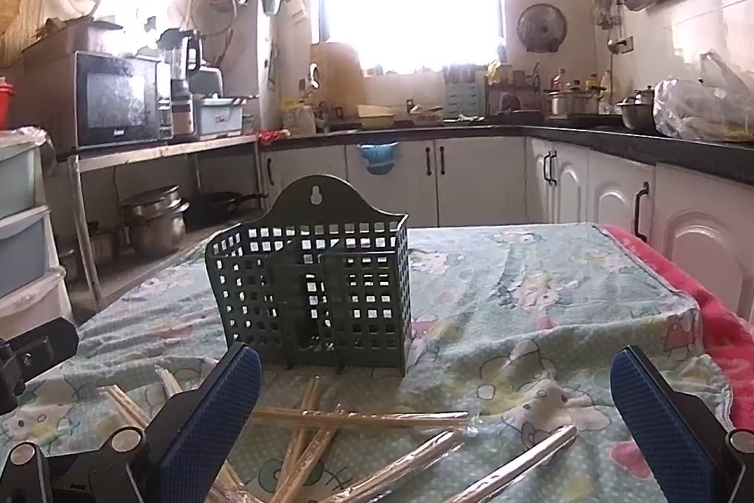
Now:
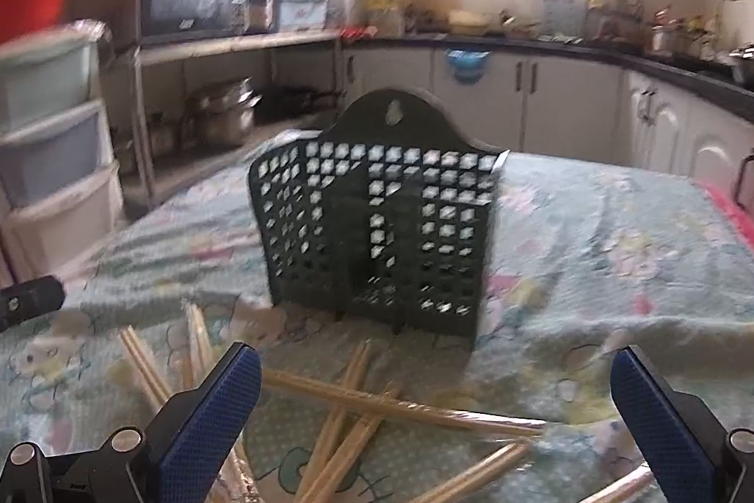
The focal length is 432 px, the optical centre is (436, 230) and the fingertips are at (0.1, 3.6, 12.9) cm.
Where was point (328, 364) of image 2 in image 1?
[286, 400]
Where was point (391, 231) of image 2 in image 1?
[324, 293]
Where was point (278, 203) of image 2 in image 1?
[229, 278]
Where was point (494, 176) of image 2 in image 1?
[402, 235]
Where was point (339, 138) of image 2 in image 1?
[273, 221]
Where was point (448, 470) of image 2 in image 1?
[395, 456]
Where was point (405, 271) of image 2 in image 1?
[339, 320]
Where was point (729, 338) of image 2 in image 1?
[623, 332]
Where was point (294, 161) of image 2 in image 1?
[238, 243]
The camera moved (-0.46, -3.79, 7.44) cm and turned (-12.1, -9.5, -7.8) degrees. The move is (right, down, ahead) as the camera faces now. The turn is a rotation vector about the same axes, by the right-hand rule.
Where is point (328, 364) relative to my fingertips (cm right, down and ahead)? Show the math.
Same point in image 1: (286, 400)
Lens distortion: too large to triangulate
Depth ≈ 27.1 cm
Right of the camera ≈ -7.2 cm
Down from the camera ≈ 8.9 cm
Offset = (right, down, depth) - fingertips = (-7.2, 8.9, 27.1) - (0.1, 3.6, 12.9) = (-7.3, 5.3, 14.2) cm
Between the fingers? no
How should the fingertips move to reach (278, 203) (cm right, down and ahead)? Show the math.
Same point in image 1: (229, 278)
Lens distortion: too large to triangulate
Depth ≈ 29.5 cm
Right of the camera ≈ -11.4 cm
Down from the camera ≈ -1.9 cm
Offset = (right, down, depth) - fingertips = (-11.4, -1.9, 29.5) - (0.1, 3.6, 12.9) = (-11.5, -5.5, 16.6) cm
Between the fingers? no
